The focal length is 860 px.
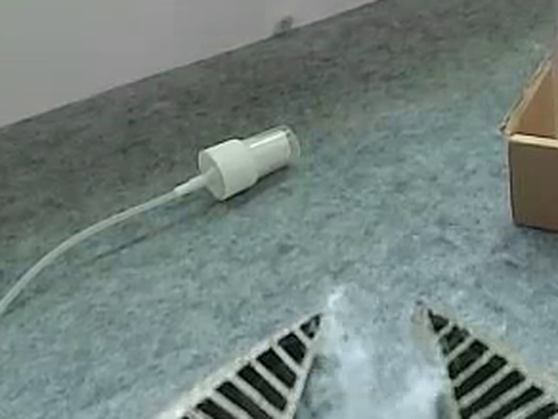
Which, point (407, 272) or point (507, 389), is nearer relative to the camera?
point (507, 389)

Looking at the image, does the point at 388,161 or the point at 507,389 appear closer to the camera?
the point at 507,389

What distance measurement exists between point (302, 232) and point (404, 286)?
56 mm

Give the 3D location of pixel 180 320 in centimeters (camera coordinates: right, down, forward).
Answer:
(-3.5, 4.0, 32.4)

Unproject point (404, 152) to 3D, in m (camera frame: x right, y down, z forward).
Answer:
(0.057, -0.026, 0.387)

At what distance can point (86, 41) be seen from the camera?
0.469 meters

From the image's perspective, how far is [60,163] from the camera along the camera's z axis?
431 mm

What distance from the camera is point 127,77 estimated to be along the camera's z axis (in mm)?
487

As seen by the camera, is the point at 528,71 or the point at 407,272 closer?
the point at 407,272

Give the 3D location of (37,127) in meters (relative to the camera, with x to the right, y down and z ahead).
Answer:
(-0.124, -0.043, 0.465)

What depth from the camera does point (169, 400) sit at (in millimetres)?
292

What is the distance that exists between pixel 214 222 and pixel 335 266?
0.063 m

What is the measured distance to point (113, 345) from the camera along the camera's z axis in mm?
320

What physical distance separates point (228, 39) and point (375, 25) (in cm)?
8.5

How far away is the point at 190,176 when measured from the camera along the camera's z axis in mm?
402

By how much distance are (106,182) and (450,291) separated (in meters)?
0.178

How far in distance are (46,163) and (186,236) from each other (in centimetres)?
10.4

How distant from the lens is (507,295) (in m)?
0.301

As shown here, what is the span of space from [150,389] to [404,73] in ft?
0.738

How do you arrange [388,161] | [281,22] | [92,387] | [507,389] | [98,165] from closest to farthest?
[507,389] < [92,387] < [388,161] < [98,165] < [281,22]

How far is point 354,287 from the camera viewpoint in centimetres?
32.0

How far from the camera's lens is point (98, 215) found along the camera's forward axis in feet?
1.276

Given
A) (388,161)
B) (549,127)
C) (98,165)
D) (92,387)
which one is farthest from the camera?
(98,165)
